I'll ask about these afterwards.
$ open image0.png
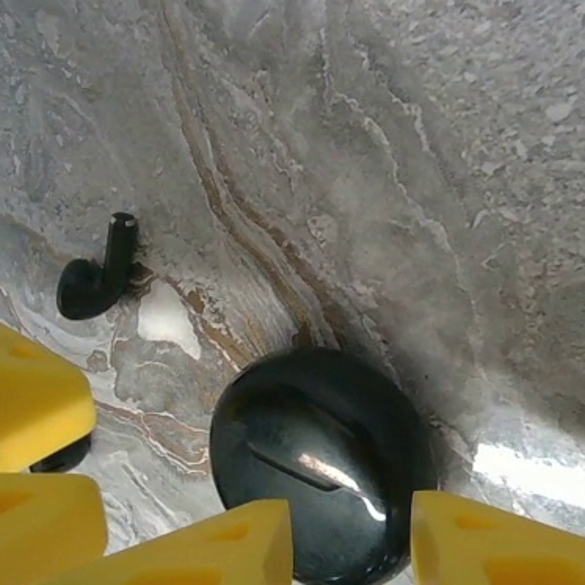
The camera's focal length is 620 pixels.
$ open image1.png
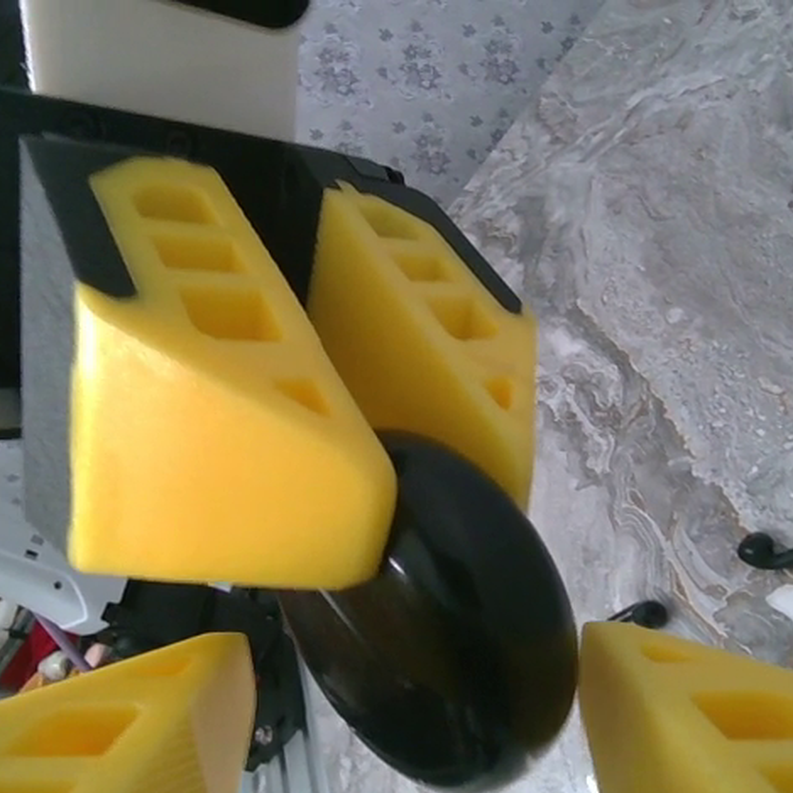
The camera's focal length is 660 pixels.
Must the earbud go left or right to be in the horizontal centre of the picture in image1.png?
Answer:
left
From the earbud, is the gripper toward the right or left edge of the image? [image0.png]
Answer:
right
